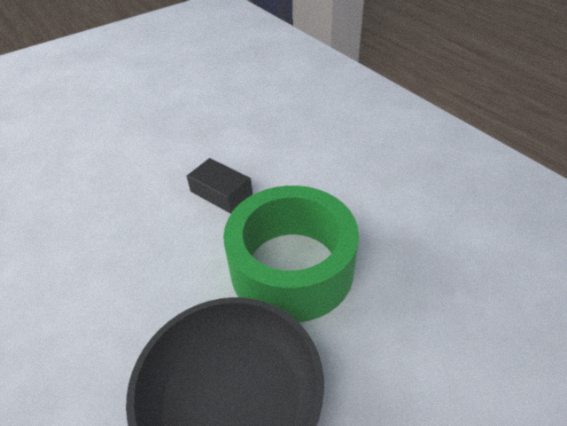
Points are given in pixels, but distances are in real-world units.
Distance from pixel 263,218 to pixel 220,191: 62mm
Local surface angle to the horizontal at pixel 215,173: 0°
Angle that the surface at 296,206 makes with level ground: 90°
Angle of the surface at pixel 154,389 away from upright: 38°
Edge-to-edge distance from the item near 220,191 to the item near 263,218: 35mm
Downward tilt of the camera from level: 46°
